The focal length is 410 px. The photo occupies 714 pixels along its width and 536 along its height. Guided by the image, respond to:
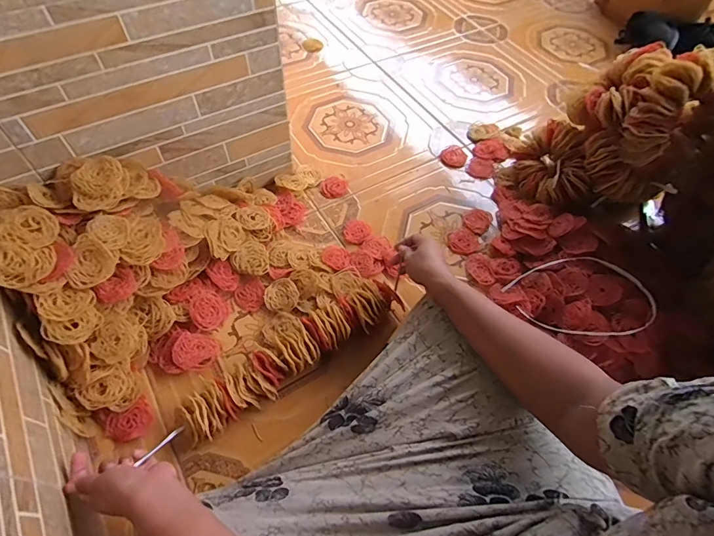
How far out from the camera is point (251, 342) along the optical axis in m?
0.687

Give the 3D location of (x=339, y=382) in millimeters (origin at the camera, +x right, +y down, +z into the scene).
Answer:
(-28, 181, 654)

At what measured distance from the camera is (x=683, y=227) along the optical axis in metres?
0.773

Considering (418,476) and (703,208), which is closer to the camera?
(418,476)

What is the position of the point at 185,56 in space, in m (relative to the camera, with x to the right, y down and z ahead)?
(-0.249, -0.307, 0.598)

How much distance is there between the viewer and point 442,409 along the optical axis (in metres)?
0.513

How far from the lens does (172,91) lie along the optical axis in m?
0.628

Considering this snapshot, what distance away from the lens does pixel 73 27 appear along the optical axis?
504 millimetres

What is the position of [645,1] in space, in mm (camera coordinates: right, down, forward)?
(899, -829, 1284)

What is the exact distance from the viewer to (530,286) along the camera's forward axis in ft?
2.391

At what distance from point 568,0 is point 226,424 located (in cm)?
171.9

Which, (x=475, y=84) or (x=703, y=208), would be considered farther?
(x=475, y=84)

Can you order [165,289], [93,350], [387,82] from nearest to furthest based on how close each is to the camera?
[93,350] → [165,289] → [387,82]

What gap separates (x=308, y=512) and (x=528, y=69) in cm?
123.1

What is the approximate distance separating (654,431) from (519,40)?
50.97 inches

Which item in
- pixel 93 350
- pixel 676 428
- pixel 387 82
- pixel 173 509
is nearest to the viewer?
pixel 676 428

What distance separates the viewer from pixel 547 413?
0.461 metres

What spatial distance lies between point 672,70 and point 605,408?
1.858 ft

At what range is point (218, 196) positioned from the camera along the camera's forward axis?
775mm

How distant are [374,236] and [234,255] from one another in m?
0.268

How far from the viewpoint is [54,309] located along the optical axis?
21.39 inches

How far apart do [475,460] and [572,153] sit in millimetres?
624
